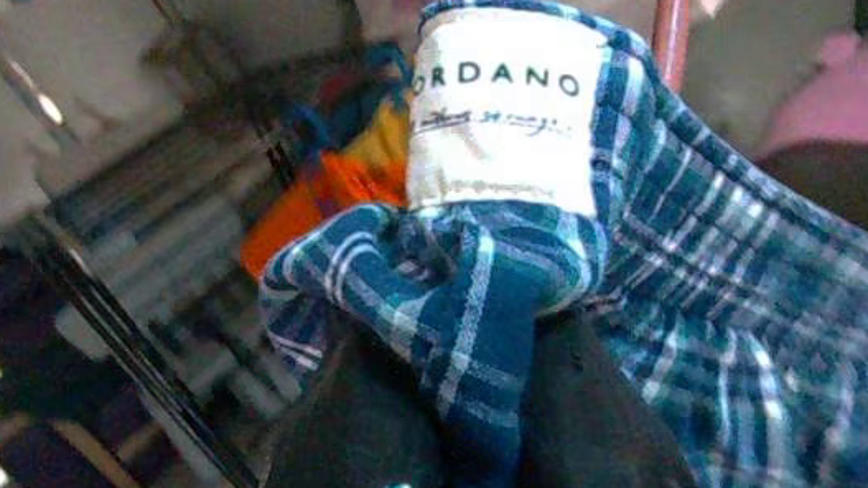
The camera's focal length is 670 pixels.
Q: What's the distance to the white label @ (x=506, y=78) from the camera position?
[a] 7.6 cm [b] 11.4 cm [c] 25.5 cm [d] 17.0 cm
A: [a] 7.6 cm
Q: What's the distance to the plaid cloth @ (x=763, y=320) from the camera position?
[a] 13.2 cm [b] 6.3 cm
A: [a] 13.2 cm
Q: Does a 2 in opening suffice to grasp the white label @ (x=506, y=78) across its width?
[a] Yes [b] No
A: [a] Yes
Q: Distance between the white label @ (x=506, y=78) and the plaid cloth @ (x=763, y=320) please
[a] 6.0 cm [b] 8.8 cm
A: [b] 8.8 cm
